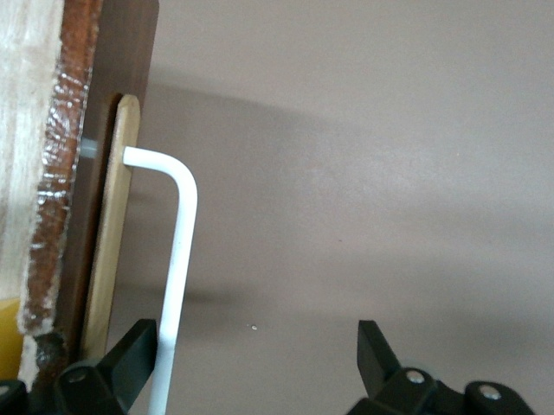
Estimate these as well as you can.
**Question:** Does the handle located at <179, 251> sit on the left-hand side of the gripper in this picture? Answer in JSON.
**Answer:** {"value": true}

